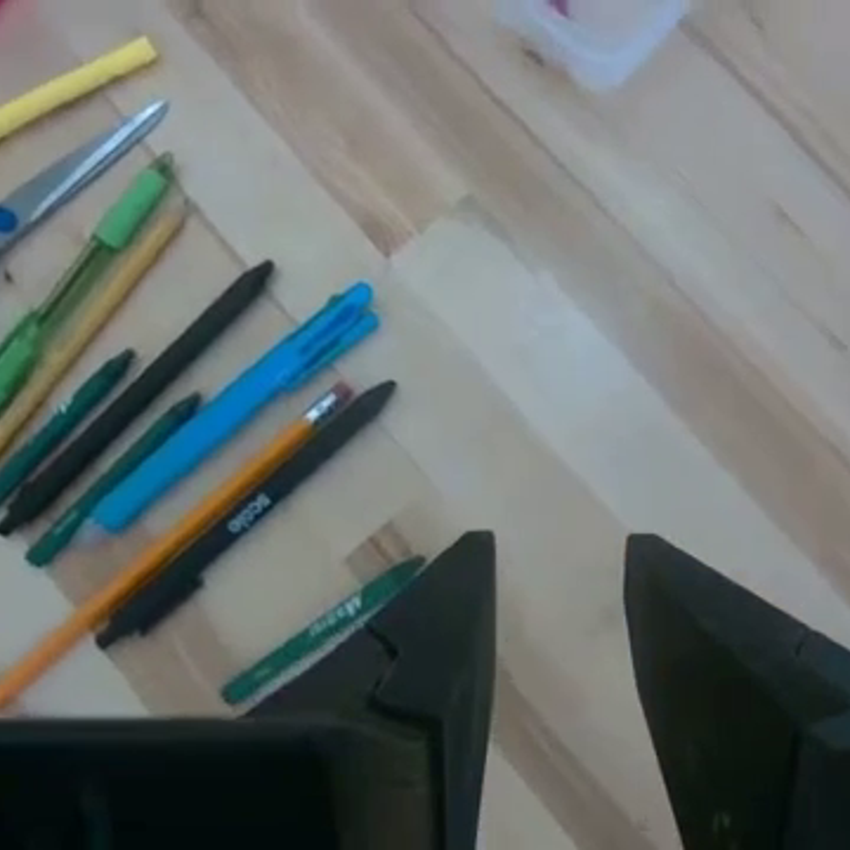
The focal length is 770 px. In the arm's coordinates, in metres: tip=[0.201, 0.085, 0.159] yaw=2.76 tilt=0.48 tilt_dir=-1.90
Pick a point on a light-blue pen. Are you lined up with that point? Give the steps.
Light-blue pen: at (341, 322)
Spot straight below the gripper: (530, 540)
Offset right in the picture ≈ -0.071 m
Offset up in the picture ≈ 0.081 m
Picture right, in the arm's axes = (cos(yaw), sin(yaw)) = (cos(2.76), sin(2.76)) = (-0.928, 0.372)
Picture up, in the arm's axes = (-sin(yaw), cos(yaw)) = (-0.372, -0.928)
Move = offset right × picture right + offset up × picture up = -0.071 × (-0.928, 0.372) + 0.081 × (-0.372, -0.928) = (0.036, -0.102) m
Goal = tip + move = (0.201, 0.085) + (0.036, -0.102) = (0.237, -0.017) m
Length of the move = √(0.036² + (-0.102)²) = 0.108 m
Lined up (within 0.02 m)? 0.108 ≥ 0.02, so no
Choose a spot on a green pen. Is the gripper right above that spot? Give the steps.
Green pen: at (17, 355)
Spot straight below the gripper: (530, 540)
Offset right in the picture ≈ -0.198 m
Offset up in the picture ≈ 0.070 m
Picture right, in the arm's axes = (cos(yaw), sin(yaw)) = (cos(2.76), sin(2.76)) = (-0.928, 0.372)
Picture up, in the arm's axes = (-sin(yaw), cos(yaw)) = (-0.372, -0.928)
Move = offset right × picture right + offset up × picture up = -0.198 × (-0.928, 0.372) + 0.070 × (-0.372, -0.928) = (0.158, -0.139) m
Goal = tip + move = (0.201, 0.085) + (0.158, -0.139) = (0.359, -0.054) m
Length of the move = √(0.158² + (-0.139)²) = 0.210 m
Lined up (within 0.02 m)? 0.210 ≥ 0.02, so no
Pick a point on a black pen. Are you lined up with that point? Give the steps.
Black pen: at (173, 586)
Spot straight below the gripper: (530, 540)
Offset right in the picture ≈ -0.132 m
Offset up in the picture ≈ -0.018 m
Picture right, in the arm's axes = (cos(yaw), sin(yaw)) = (cos(2.76), sin(2.76)) = (-0.928, 0.372)
Picture up, in the arm's axes = (-sin(yaw), cos(yaw)) = (-0.372, -0.928)
Move = offset right × picture right + offset up × picture up = -0.132 × (-0.928, 0.372) + (-0.018) × (-0.372, -0.928) = (0.129, -0.032) m
Goal = tip + move = (0.201, 0.085) + (0.129, -0.032) = (0.330, 0.053) m
Length of the move = √(0.129² + (-0.032)²) = 0.133 m
Lined up (within 0.02 m)? 0.133 ≥ 0.02, so no
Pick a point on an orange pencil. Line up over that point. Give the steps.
Orange pencil: at (95, 610)
Spot straight below the gripper: (530, 540)
Offset right in the picture ≈ -0.161 m
Offset up in the picture ≈ -0.027 m
Picture right, in the arm's axes = (cos(yaw), sin(yaw)) = (cos(2.76), sin(2.76)) = (-0.928, 0.372)
Picture up, in the arm's axes = (-sin(yaw), cos(yaw)) = (-0.372, -0.928)
Move = offset right × picture right + offset up × picture up = -0.161 × (-0.928, 0.372) + (-0.027) × (-0.372, -0.928) = (0.159, -0.035) m
Goal = tip + move = (0.201, 0.085) + (0.159, -0.035) = (0.360, 0.050) m
Length of the move = √(0.159² + (-0.035)²) = 0.163 m
Lined up already (within 0.02 m)? 0.163 ≥ 0.02, so no
